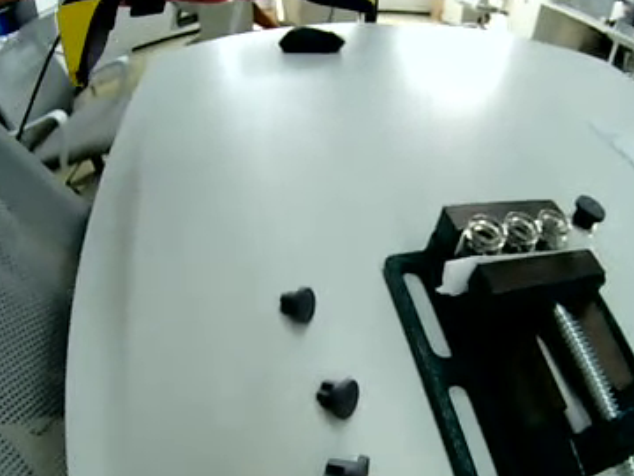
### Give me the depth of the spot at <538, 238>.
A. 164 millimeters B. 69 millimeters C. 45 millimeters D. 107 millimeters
A

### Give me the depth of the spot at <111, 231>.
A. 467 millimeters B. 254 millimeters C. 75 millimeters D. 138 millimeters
B

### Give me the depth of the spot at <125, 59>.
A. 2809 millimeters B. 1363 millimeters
B

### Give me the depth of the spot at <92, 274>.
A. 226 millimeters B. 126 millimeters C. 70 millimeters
A

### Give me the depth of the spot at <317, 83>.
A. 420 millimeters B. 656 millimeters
A

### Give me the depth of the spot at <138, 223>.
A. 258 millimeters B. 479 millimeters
A

